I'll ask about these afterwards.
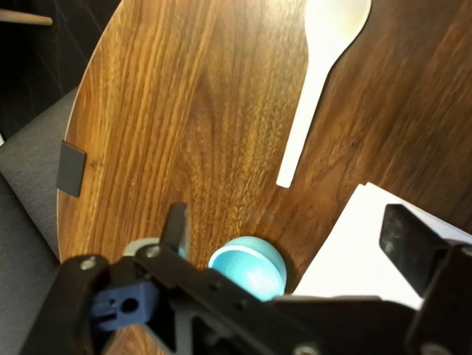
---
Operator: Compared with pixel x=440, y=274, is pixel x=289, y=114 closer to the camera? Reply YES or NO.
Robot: NO
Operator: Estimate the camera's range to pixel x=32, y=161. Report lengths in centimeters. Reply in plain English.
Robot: 121.4 centimetres or so.
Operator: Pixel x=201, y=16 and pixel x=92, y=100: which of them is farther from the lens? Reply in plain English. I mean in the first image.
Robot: Farther: pixel x=92, y=100
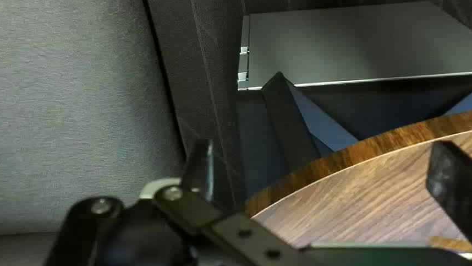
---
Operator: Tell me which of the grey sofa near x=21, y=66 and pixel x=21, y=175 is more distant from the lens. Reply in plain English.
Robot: My answer is pixel x=21, y=175.
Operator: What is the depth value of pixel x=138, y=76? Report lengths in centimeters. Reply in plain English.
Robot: Depth: 102.8 centimetres.
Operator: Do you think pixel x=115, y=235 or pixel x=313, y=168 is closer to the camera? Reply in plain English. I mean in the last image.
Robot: Pixel x=115, y=235, by the look of it.
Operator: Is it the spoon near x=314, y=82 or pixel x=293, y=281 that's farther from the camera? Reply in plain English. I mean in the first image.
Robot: Pixel x=293, y=281 lies farther out.
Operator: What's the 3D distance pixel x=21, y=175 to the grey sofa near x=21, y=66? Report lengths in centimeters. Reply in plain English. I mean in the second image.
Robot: Looks like 34.2 centimetres.
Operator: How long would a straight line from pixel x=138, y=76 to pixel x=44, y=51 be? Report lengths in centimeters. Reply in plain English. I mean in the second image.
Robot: They're about 22.2 centimetres apart.
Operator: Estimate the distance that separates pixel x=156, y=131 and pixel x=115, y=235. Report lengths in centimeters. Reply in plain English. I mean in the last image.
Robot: I'd say 102.4 centimetres.
